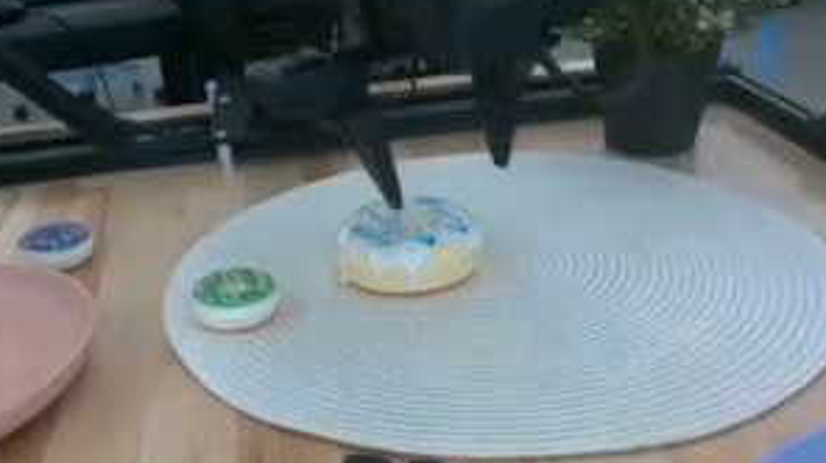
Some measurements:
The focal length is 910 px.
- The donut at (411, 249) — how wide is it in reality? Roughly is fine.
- I'd say 3 in.
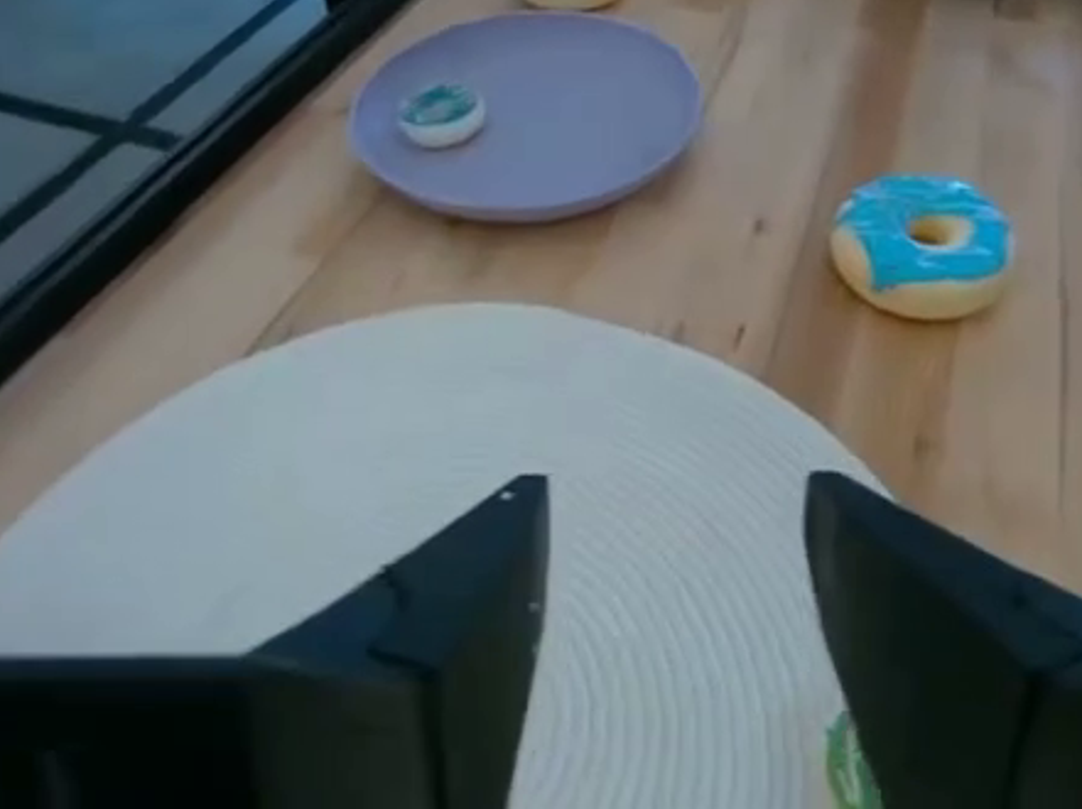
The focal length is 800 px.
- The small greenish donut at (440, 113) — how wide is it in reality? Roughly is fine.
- I'd say 2 in.
